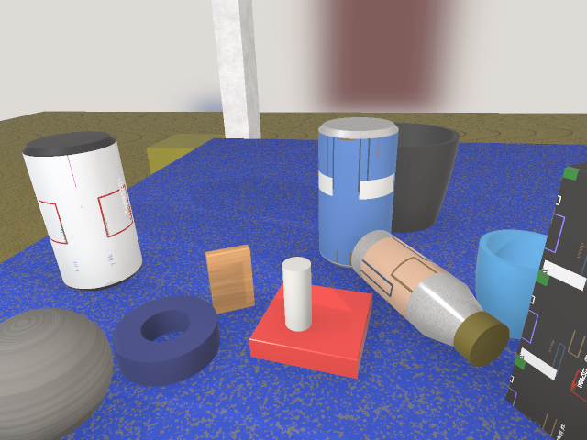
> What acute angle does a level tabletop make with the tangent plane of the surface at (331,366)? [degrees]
~90°.
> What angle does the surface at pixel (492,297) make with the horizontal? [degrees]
~83°.
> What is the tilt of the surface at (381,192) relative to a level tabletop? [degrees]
~90°.
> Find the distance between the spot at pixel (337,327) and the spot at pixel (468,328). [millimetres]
~79 millimeters.
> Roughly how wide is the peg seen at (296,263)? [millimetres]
~18 millimeters.
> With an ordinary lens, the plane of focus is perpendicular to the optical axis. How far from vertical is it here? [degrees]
~24°.
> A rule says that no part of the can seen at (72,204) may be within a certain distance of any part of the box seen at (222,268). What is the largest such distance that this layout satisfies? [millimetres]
~92 millimeters.
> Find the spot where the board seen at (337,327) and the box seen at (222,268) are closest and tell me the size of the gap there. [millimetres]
~18 millimeters.
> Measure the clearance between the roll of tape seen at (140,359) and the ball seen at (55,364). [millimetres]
~7 millimeters.
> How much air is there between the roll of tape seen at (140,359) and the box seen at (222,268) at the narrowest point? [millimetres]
~8 millimeters.
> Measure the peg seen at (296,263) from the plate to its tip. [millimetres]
~45 millimeters.
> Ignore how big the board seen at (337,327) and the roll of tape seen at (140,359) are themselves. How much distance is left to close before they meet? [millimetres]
~23 millimeters.
